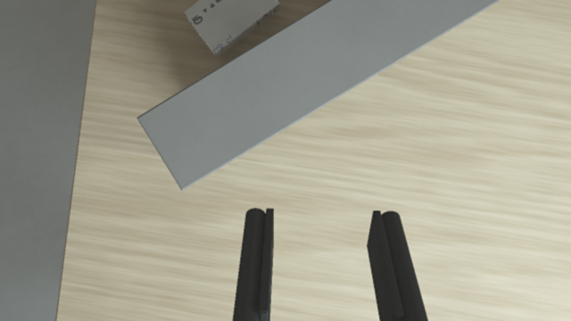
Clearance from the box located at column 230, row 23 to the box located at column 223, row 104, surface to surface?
3.3 cm
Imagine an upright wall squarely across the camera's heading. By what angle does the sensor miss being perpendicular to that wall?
4°
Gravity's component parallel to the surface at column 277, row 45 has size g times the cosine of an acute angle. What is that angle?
90°
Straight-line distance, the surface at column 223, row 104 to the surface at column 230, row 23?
14.0 cm
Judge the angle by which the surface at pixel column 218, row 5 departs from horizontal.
0°
